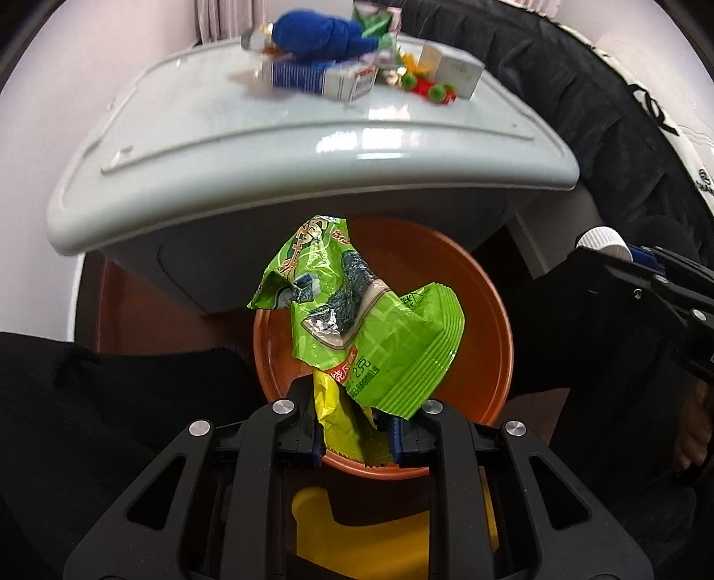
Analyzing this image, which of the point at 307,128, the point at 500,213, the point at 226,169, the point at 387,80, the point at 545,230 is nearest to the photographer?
the point at 226,169

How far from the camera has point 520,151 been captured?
23.9 cm

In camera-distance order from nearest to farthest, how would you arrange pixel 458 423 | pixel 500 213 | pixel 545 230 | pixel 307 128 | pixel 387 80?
pixel 458 423 → pixel 307 128 → pixel 387 80 → pixel 500 213 → pixel 545 230

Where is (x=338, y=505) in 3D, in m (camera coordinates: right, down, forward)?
(-0.032, 0.318, 0.314)

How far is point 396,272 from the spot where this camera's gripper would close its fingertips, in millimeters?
202

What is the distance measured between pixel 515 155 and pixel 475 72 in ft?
0.455

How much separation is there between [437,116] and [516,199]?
17.3 cm

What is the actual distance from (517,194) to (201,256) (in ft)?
1.306

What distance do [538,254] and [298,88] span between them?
1.666ft

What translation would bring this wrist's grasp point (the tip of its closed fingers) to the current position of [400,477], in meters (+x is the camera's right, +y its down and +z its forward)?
(0.032, 0.108, 0.043)

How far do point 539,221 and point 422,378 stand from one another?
1.730 feet

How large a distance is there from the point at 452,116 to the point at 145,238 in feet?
1.094

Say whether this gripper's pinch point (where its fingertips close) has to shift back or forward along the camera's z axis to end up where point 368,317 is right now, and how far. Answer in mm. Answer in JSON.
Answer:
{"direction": "back", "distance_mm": 48}

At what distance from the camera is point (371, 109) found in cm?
22.0

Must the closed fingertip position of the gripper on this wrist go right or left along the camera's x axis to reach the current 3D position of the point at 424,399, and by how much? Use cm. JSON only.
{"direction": "right", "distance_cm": 1.9}

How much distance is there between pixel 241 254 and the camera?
28.1 centimetres

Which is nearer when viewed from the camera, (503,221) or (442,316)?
(442,316)

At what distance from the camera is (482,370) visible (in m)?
0.260

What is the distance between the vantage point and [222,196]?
160 millimetres

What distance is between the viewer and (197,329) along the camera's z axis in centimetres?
46.7

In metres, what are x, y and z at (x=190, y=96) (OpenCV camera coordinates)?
(-0.197, -0.227, 0.212)

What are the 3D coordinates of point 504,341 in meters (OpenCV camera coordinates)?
(0.142, 0.050, 0.241)

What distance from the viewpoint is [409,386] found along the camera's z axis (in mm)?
75

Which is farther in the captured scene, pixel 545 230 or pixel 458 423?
pixel 545 230

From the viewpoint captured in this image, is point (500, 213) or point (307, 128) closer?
point (307, 128)

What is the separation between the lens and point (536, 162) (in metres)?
0.235

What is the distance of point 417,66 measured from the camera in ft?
0.827
